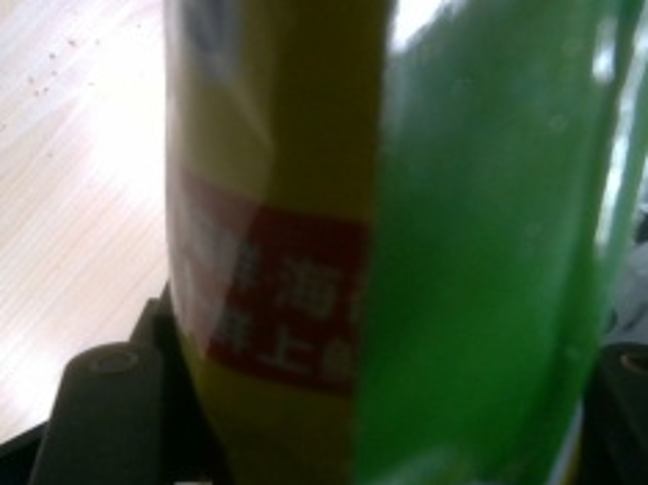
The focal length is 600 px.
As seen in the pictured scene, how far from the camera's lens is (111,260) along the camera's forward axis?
1.532 ft

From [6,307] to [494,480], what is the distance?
1.282 feet

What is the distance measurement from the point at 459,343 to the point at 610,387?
22mm

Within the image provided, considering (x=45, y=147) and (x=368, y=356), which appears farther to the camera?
(x=45, y=147)

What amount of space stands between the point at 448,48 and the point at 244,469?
0.050 m

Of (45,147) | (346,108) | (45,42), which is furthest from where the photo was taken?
(45,147)

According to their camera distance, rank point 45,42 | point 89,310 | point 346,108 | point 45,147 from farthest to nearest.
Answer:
point 89,310 → point 45,147 → point 45,42 → point 346,108

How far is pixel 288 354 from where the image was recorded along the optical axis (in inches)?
2.41

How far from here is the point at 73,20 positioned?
269 mm

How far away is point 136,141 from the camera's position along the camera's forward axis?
38.3cm

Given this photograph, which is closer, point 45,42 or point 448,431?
point 448,431

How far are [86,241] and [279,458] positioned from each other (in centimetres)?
38.5

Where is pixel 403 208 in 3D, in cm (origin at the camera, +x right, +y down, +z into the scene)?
(0.7, -0.3, 5.6)

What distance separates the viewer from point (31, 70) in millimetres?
267

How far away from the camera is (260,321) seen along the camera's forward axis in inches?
2.41

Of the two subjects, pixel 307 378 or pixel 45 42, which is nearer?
pixel 307 378

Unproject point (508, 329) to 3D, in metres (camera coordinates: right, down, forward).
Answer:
(0.019, 0.009, 0.063)

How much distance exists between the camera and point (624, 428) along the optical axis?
0.215 ft

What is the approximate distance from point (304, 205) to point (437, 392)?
2.4cm

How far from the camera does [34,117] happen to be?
0.947ft

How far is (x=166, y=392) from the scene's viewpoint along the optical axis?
73mm

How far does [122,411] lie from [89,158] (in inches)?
12.53

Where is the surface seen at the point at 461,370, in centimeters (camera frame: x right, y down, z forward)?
(1.4, 1.3, 6.3)
